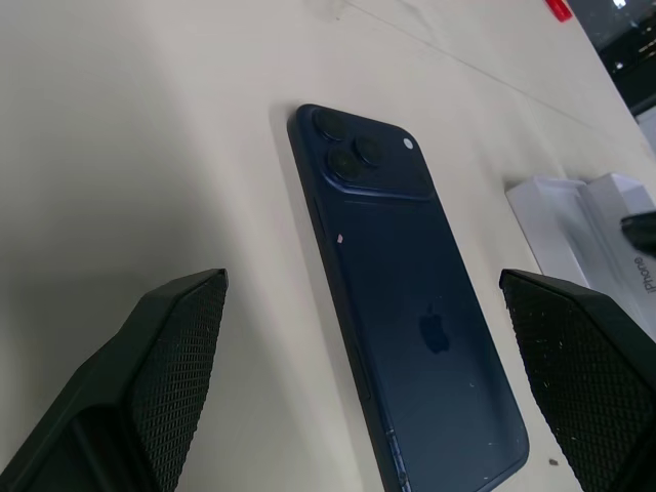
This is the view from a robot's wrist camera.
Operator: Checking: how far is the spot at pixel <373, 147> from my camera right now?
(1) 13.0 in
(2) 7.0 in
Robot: (2)
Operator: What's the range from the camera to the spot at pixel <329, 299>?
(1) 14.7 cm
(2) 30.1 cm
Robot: (1)
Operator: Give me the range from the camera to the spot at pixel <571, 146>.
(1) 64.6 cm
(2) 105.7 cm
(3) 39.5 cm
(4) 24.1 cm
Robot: (3)
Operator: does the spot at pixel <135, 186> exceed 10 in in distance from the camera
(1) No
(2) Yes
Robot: (1)
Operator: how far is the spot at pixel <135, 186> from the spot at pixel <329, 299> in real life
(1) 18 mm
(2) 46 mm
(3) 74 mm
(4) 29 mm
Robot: (3)
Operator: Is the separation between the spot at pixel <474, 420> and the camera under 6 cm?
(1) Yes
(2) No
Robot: (2)
